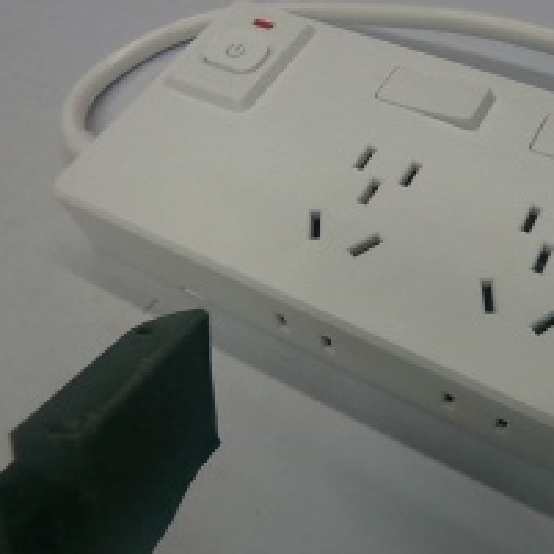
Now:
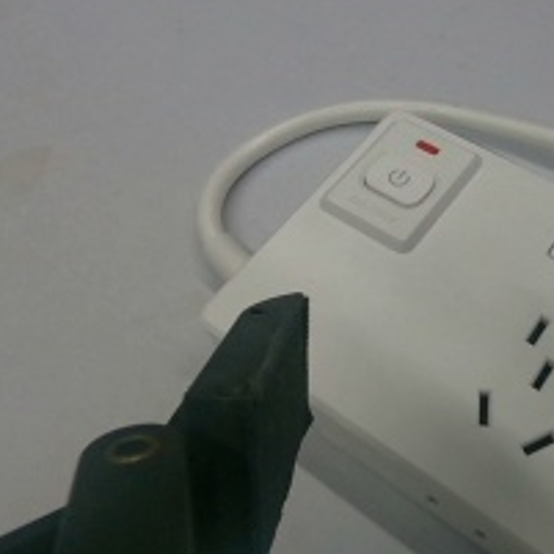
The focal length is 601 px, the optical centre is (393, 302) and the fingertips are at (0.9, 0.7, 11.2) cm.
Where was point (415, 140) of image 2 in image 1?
[251, 20]
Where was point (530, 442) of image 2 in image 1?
[356, 245]
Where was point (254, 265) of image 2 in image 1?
[101, 142]
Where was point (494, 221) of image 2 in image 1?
[326, 77]
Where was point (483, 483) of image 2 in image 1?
[313, 283]
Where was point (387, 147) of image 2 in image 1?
[225, 27]
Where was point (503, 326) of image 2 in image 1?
[332, 158]
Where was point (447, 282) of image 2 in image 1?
[281, 130]
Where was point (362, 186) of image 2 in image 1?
[202, 61]
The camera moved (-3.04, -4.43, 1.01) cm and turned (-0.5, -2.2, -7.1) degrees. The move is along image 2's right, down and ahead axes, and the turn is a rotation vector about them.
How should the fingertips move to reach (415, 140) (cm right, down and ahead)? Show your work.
Same point in image 1: (251, 20)
Lens distortion: small
With the camera's turn undone = (251, 20) rotated by (0.5, 2.2, 7.1) degrees = (311, 2)
Parallax in y = 2 - 140 = -138 px
Pixels from centre = 2 - 302 = -300 px
Depth = (focal length × move down - pixels from centre × move ahead) / parallax = (601 × (-4.43) - (-300) × 1.01) / (-138) = (-2662.43 - (-303)) / (-138) = -2359.43 / (-138) = 17.1 cm
Right of the camera = (x - centre x) × depth / focal length = (415 - 393) × 17.1 / 601 = 0.6 cm
Down from the camera = (y - centre y) × depth / focal length = (140 - 302) × 17.1 / 601 = -4.6 cm
Offset = (right, down, depth) - fingertips = (0.6, -4.6, 17.1) - (0.9, 0.7, 11.2) = (-0.3, -5.3, 5.9) cm
Between the fingers? no
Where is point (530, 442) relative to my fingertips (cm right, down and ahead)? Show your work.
Same point in image 1: (356, 245)
Lens distortion: small
With the camera's turn undone = (356, 245) rotated by (0.5, 2.2, 7.1) degrees = (387, 237)
Parallax in y = 237 - 442 = -205 px
Pixels from centre = 237 - 302 = -65 px
Depth = (focal length × move down - pixels from centre × move ahead) / parallax = (601 × (-4.43) - (-65) × 1.01) / (-205) = (-2662.43 - (-65.65)) / (-205) = -2596.78 / (-205) = 12.7 cm
Right of the camera = (x - centre x) × depth / focal length = (530 - 393) × 12.7 / 601 = 2.9 cm
Down from the camera = (y - centre y) × depth / focal length = (442 - 302) × 12.7 / 601 = 3.0 cm
Offset = (right, down, depth) - fingertips = (2.9, 3.0, 12.7) - (0.9, 0.7, 11.2) = (2.0, 2.3, 1.5) cm
Between the fingers? no
